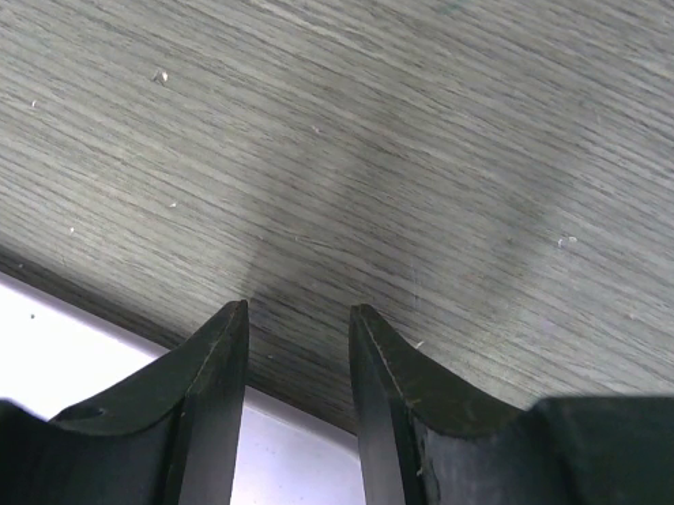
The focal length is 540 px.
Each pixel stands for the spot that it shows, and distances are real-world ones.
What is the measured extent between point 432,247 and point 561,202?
0.04 metres

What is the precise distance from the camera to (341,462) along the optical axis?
6.23 inches

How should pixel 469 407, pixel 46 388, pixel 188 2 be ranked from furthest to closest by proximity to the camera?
pixel 46 388 > pixel 188 2 > pixel 469 407

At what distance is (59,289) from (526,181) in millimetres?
138

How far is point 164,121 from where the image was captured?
0.15 meters

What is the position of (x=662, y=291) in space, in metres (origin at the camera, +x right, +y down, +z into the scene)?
(0.086, 0.010, 0.145)

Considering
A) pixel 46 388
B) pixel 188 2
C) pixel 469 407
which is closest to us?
pixel 469 407

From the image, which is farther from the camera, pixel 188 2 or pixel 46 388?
pixel 46 388

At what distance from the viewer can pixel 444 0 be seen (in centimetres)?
13.6

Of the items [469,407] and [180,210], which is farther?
[180,210]

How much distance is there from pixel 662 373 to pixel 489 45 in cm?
9.9

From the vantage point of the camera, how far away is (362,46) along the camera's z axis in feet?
0.46

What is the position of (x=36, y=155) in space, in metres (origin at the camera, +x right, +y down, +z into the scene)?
(-0.088, -0.028, 0.151)

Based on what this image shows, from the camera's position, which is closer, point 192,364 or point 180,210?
point 192,364

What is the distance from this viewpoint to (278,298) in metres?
0.15

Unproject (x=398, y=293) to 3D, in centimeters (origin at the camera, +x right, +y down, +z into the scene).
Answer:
(1.7, 1.1, 15.0)

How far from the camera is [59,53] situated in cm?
14.5

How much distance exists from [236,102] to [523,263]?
0.09 meters

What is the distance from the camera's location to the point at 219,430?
0.10 meters

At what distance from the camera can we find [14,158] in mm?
152

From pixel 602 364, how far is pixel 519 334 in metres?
0.02

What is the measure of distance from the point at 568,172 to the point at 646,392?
0.07 m

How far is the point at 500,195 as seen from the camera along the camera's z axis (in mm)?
144
